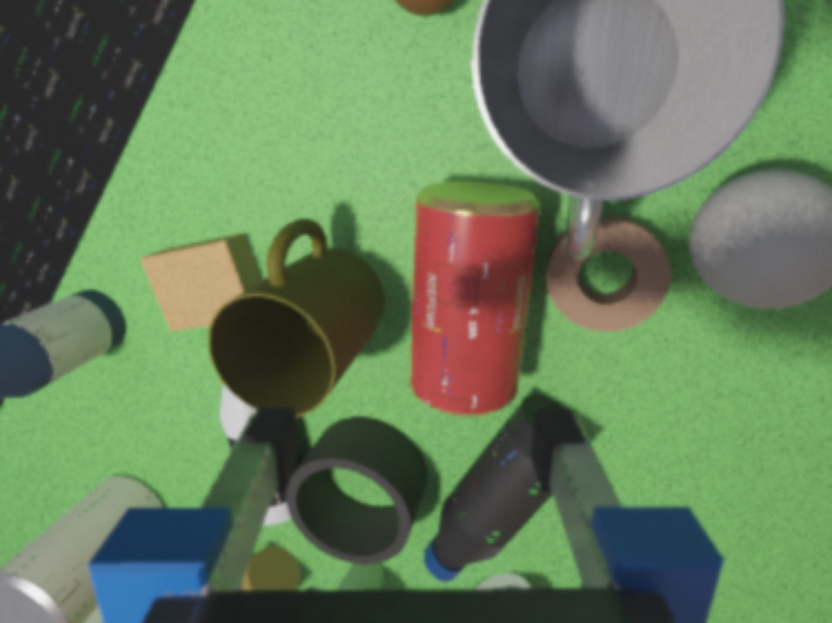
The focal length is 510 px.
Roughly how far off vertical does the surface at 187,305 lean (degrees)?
90°

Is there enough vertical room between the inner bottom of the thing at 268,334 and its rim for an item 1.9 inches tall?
Yes

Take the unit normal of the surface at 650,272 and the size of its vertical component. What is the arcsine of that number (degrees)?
90°

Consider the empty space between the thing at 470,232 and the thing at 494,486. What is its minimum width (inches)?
0.5 inches

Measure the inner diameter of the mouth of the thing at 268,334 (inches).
2.8 inches

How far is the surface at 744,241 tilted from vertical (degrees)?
53°

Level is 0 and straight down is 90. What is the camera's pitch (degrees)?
62°

